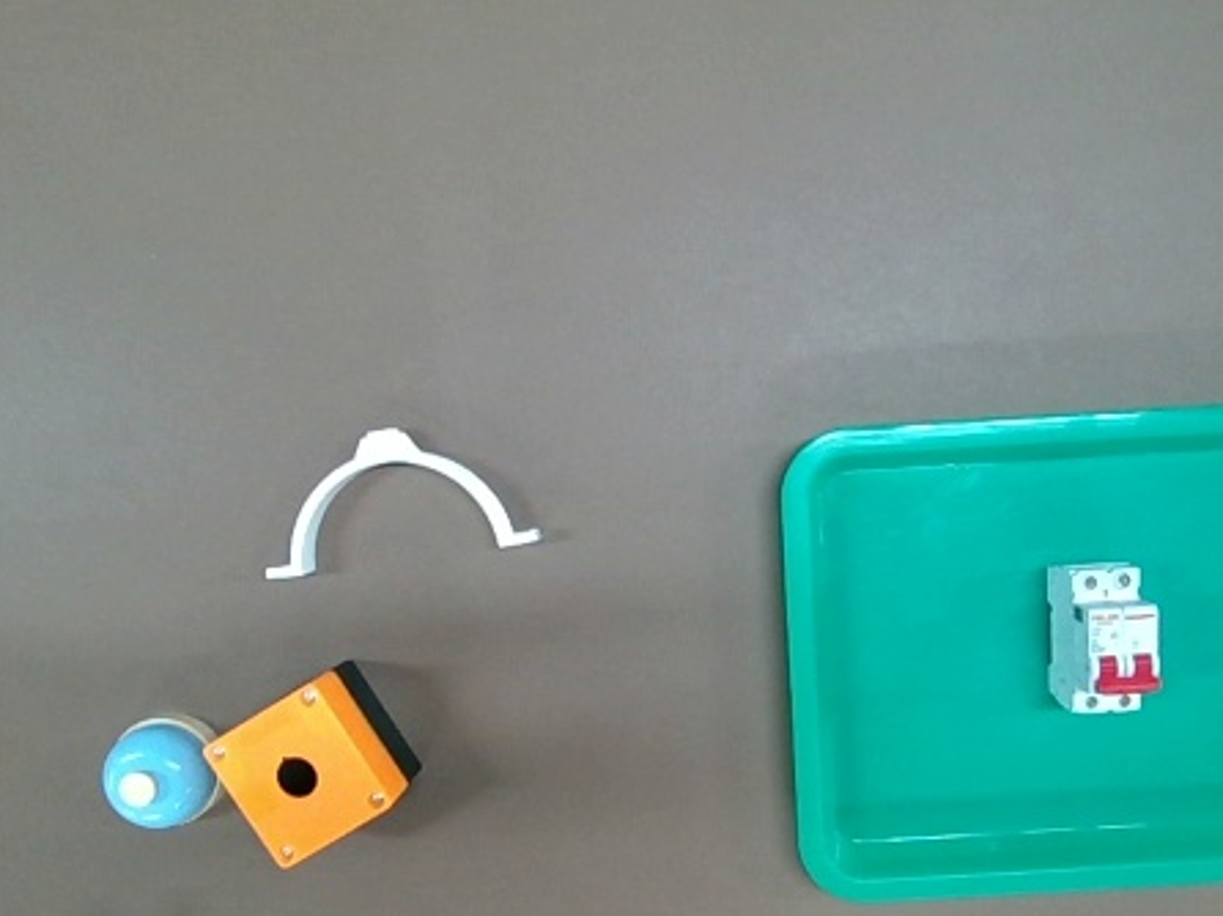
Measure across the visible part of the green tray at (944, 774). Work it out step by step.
Physical size ≈ 26.4 cm
Opposite edges: (1090, 416), (1117, 884)
Size in the image = √((1117 − 1090)² + (884 − 416)²) = 469 px
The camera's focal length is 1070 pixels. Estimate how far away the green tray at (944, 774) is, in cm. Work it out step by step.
Depth = focal length × physical size / size in the image = 1070 × 26.4 / 469 = 60.2 cm
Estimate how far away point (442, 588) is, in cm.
60.2
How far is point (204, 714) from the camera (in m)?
0.615
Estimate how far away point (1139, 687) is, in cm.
53.2
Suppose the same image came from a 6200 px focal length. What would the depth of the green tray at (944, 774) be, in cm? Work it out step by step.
Depth = focal length × physical size / size in the image = 6200 × 26.4 / 469 = 349.0 cm
